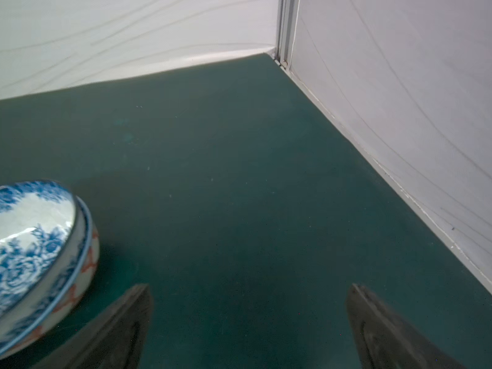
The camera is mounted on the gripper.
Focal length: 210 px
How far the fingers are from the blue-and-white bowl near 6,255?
216 mm
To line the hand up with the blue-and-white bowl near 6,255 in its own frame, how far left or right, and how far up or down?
left 202 mm, down 41 mm
